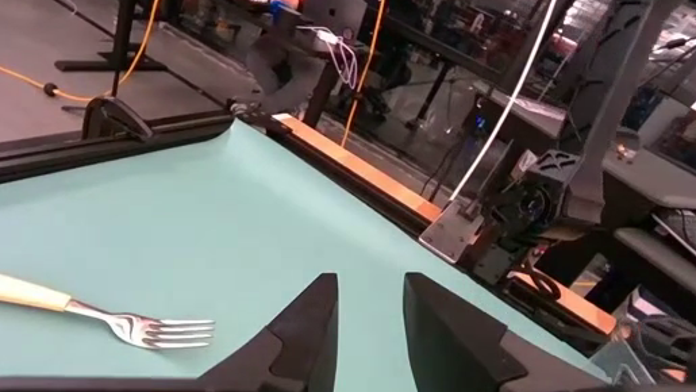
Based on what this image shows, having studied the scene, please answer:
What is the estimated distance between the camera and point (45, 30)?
2757mm

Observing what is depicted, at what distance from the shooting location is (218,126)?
1.833 ft

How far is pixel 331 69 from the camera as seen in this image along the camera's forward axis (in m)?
2.04

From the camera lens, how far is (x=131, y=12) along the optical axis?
8.206 ft

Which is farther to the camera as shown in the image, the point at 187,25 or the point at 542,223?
the point at 187,25

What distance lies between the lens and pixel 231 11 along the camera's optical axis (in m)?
1.97

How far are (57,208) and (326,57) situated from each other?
1.74 m

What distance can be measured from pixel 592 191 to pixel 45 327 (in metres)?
0.47

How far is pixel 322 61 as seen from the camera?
2014mm

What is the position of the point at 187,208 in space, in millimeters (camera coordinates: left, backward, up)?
(153, -408, -12)

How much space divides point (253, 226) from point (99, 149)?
165 mm

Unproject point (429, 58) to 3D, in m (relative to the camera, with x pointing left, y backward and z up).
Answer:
(-0.589, -3.274, 1.003)

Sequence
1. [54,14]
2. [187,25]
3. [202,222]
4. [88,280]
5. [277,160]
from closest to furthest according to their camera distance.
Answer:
[88,280]
[202,222]
[277,160]
[54,14]
[187,25]

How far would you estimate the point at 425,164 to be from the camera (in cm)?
350.7

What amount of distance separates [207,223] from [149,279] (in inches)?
3.65

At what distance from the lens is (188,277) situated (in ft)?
1.10

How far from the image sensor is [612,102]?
42.8 centimetres

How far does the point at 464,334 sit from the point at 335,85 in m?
2.14

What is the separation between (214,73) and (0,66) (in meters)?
1.42

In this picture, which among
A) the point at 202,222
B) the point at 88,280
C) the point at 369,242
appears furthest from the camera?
the point at 369,242

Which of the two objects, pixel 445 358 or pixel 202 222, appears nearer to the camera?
pixel 445 358

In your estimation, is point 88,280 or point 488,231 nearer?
point 88,280

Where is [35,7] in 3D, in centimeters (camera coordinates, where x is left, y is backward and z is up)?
(220.8, -301.7, 133.3)
